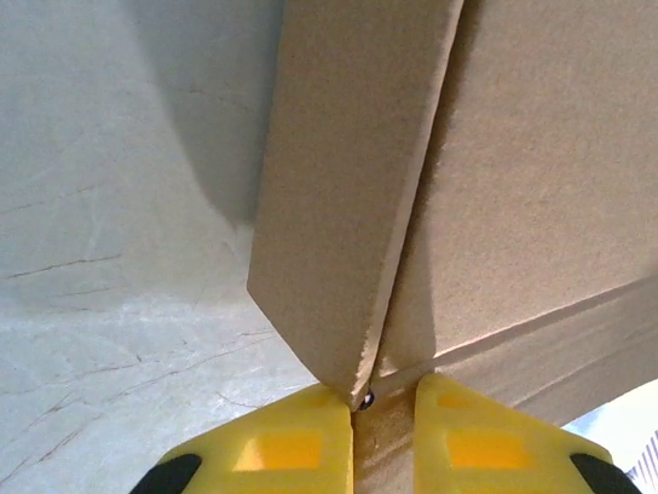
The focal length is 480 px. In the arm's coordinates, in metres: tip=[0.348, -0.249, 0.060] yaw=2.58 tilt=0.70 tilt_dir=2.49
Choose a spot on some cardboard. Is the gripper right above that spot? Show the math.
Cardboard: pixel (587, 135)
Where the gripper would land: (384, 404)
Error right in the picture ≈ 0.052 m
Error up in the picture ≈ 0.045 m
Picture right, in the arm's axes = (cos(yaw), sin(yaw)) = (cos(2.58), sin(2.58)) = (-0.846, 0.533)
Picture up, in the arm's axes = (-sin(yaw), cos(yaw)) = (-0.533, -0.846)
Move = error right × picture right + error up × picture up = 0.052 × (-0.846, 0.533) + 0.045 × (-0.533, -0.846) = (-0.068, -0.010) m
Goal = tip + move = (0.348, -0.249) + (-0.068, -0.010) = (0.280, -0.259) m
Length of the move = √((-0.068)² + (-0.010)²) = 0.069 m
Lined up (within 0.02 m)? 0.069 ≥ 0.02, so no
